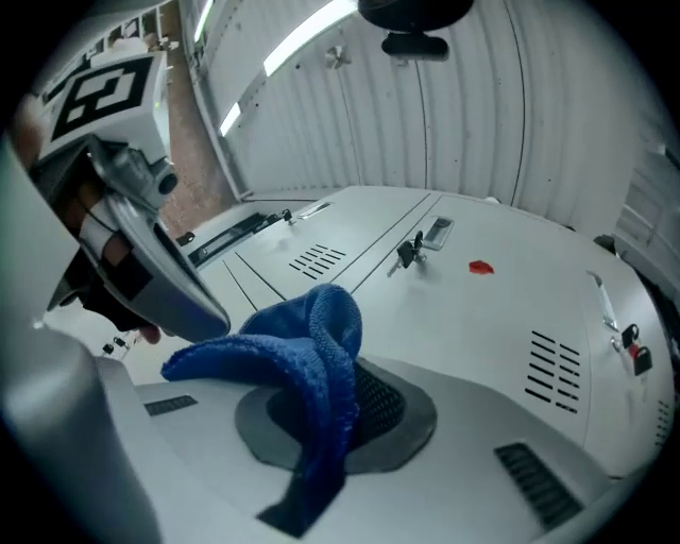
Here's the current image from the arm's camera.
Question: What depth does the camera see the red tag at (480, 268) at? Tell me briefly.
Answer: It's 157 mm away.

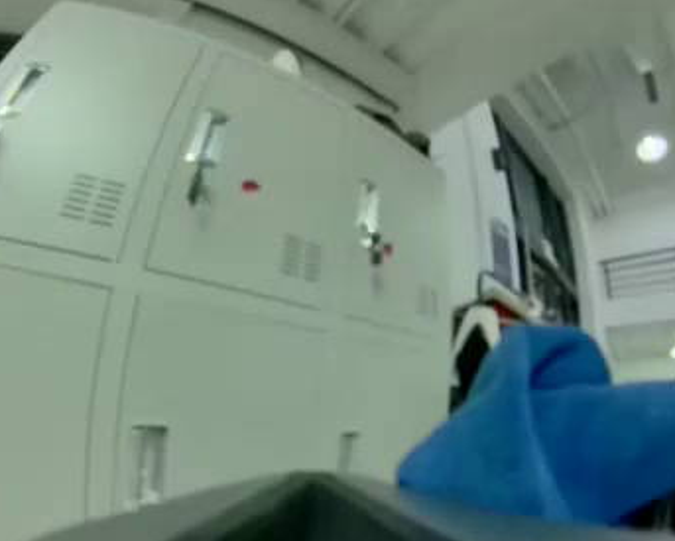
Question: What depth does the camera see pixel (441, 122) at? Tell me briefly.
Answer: It's 1686 mm away.

